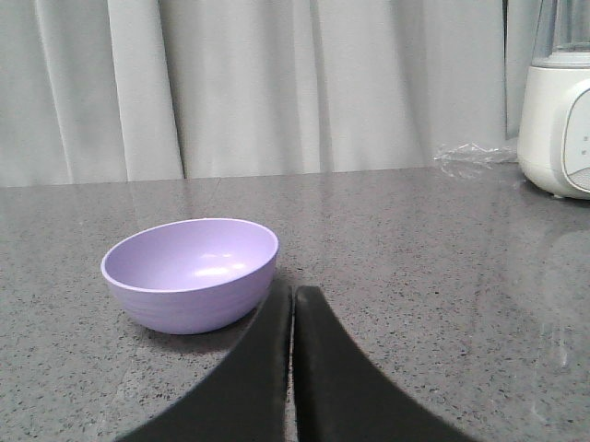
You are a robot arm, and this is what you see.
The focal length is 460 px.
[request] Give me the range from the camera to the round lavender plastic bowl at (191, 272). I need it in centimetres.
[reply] That's 40.5cm.
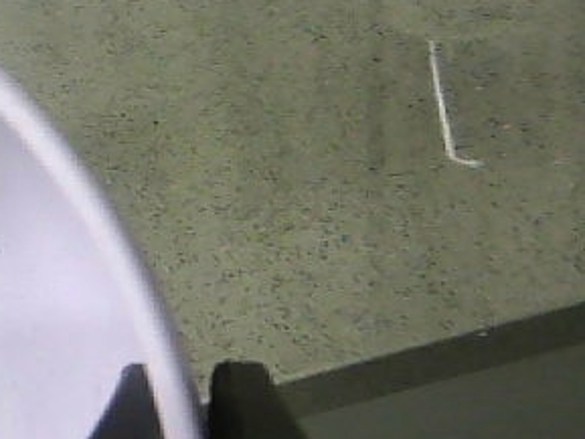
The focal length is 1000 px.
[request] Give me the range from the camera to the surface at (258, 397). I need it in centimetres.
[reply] That's 10.7cm.
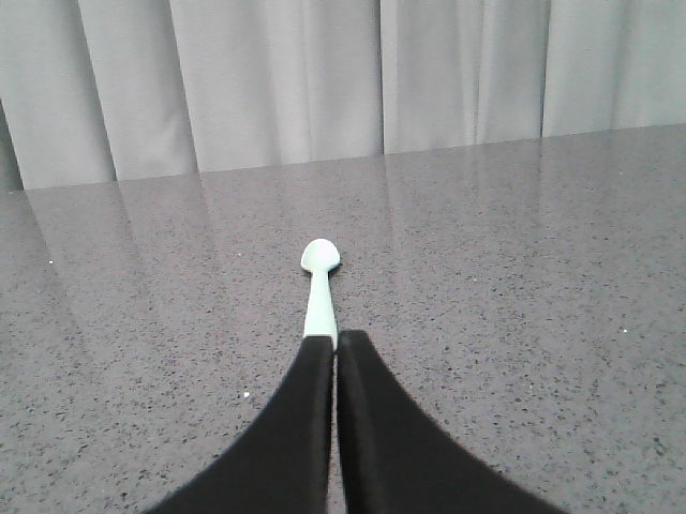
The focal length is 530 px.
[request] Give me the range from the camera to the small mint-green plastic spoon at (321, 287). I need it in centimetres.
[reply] That's 38.7cm.
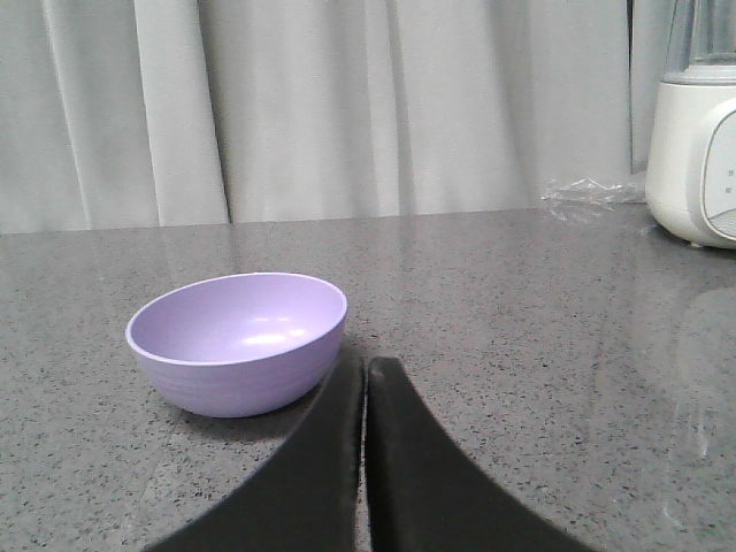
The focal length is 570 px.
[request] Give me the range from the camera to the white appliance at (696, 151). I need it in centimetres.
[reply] That's 54.7cm.
